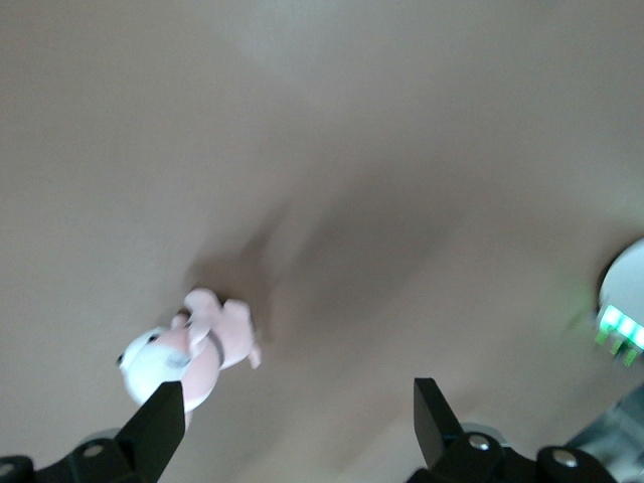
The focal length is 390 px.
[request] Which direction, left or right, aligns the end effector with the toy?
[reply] Easy: left.
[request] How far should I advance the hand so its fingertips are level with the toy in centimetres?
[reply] 27.2 centimetres.
